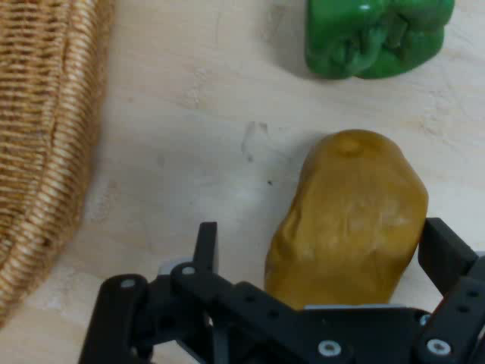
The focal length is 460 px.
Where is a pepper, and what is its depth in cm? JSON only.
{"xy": [361, 38], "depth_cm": 19.9}
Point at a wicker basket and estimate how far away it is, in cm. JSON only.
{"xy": [35, 64], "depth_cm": 23.6}
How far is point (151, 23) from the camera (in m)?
0.255
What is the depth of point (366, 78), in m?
0.230
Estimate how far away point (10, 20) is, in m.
0.250
